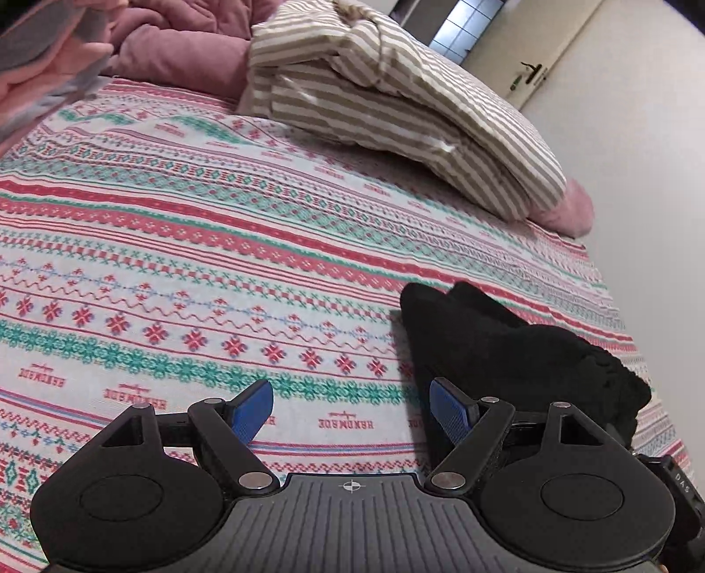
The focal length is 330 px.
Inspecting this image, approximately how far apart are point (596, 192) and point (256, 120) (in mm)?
1683

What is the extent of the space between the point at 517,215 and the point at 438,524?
673 mm

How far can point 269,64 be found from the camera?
35.0cm

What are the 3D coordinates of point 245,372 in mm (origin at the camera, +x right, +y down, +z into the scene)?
(-71, 44, 207)

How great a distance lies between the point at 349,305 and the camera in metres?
0.286

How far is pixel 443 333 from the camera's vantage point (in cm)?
26.3

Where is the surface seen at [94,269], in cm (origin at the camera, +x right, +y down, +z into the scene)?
(-19.2, -2.6, 18.8)

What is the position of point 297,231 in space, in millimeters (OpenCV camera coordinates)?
(-54, -72, 311)

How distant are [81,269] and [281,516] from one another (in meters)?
0.239

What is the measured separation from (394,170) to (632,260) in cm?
135.2

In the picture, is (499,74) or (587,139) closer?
(587,139)

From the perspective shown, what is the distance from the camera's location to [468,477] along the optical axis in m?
0.061

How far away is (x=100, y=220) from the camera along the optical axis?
0.210 m

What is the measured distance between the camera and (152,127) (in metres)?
0.309

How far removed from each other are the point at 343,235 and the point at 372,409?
0.184 meters

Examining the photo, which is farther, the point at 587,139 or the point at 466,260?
the point at 587,139

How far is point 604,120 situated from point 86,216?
81.73 inches

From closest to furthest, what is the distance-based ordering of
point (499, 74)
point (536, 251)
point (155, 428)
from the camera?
1. point (155, 428)
2. point (536, 251)
3. point (499, 74)

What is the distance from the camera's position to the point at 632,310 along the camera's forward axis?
1076 mm

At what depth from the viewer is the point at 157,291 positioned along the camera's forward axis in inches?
8.15

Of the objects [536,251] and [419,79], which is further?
[536,251]

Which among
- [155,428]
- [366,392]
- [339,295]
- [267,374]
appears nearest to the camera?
[155,428]

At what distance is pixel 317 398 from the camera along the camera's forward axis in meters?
0.221
